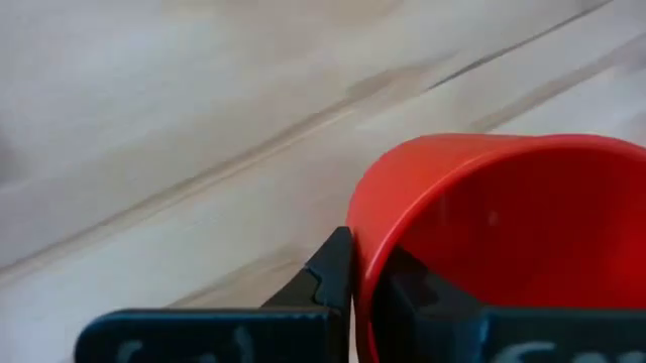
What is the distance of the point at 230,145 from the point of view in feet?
0.59

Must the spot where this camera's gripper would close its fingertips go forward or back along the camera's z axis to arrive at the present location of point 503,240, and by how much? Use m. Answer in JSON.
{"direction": "forward", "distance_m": 0.025}

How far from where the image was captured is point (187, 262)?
17.8cm

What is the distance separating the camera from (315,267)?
74mm

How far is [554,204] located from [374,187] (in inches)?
2.75

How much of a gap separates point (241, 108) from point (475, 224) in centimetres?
13.3

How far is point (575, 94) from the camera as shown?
0.788 feet

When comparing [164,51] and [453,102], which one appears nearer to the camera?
[164,51]

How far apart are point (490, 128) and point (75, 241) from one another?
0.26 metres

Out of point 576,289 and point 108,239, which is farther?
point 108,239

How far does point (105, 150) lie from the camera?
166mm

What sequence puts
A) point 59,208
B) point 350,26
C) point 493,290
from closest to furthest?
point 493,290, point 59,208, point 350,26

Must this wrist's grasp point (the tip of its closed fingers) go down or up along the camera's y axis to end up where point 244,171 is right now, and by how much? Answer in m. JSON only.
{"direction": "up", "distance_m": 0.027}

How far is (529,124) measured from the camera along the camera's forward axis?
23.1 cm

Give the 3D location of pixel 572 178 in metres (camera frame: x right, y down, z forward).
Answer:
(0.085, -0.002, 0.111)

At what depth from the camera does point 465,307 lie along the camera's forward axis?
5.8 centimetres

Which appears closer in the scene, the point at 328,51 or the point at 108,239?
the point at 108,239

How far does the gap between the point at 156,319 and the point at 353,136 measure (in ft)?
0.57

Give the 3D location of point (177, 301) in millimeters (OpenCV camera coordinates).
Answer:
(-81, 64, 178)

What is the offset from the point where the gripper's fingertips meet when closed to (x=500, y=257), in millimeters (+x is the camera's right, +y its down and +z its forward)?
(62, 11, 25)

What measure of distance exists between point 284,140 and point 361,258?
0.12 m

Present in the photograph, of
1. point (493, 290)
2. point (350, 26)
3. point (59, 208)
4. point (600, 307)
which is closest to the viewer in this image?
point (600, 307)

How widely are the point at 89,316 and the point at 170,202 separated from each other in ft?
0.23

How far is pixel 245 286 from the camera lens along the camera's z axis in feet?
0.61

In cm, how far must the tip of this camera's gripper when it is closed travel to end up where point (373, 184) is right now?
2.1

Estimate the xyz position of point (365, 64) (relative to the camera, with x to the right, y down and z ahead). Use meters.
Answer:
(0.024, -0.074, 0.198)

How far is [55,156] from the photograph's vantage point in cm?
16.0
